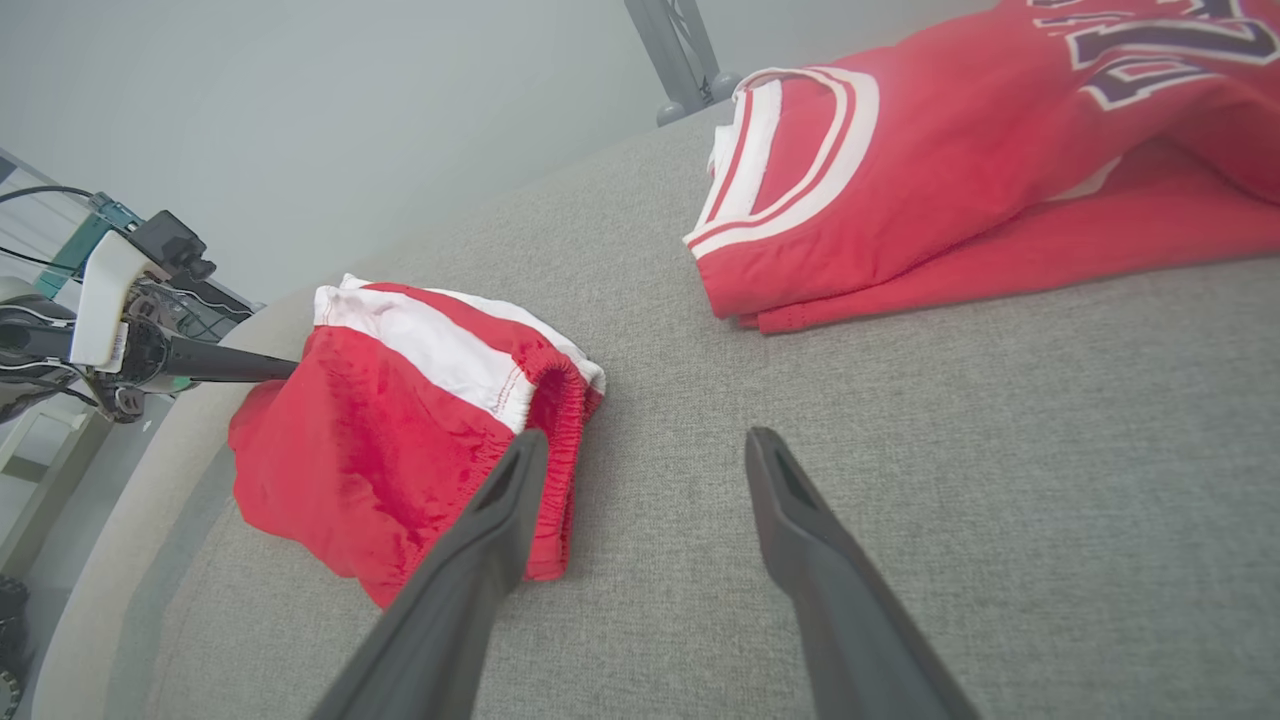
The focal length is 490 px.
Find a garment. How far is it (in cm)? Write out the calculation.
Pixel: (371, 441)
Edge pixels: (375, 602), (442, 290)
Size in pixels = √((442 - 375)² + (602 - 290)²) = 319 px
True size ≈ 14.5 cm
Depth = focal length × true size / size in pixels = 490 × 14.5 / 319 = 22.3 cm
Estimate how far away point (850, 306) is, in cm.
18.4
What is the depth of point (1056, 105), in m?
0.152
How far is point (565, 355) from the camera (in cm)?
19.1
